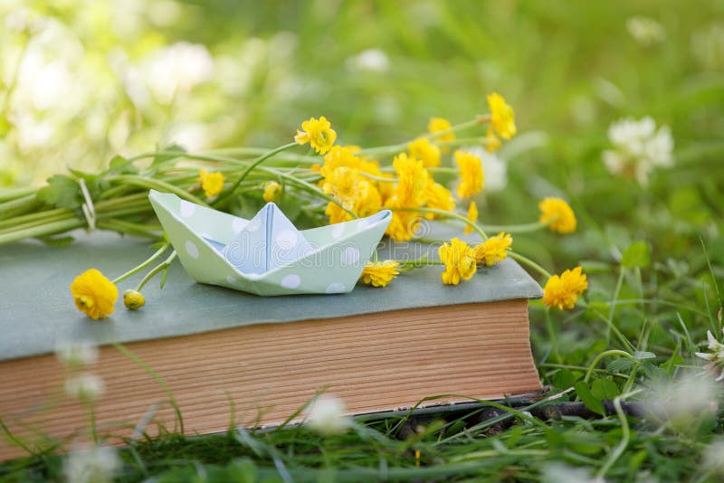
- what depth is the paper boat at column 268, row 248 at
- In this image, the depth of the paper boat at column 268, row 248 is roughly 49.5 centimetres.
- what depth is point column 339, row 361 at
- In this image, the depth of point column 339, row 361 is roughly 49.0 centimetres.
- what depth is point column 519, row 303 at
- In this image, the depth of point column 519, row 303 is roughly 50.3 centimetres.
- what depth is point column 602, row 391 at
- In this image, the depth of point column 602, row 391 is roughly 49.5 centimetres.
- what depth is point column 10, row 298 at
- In this image, the depth of point column 10, row 298 is roughly 49.7 centimetres.
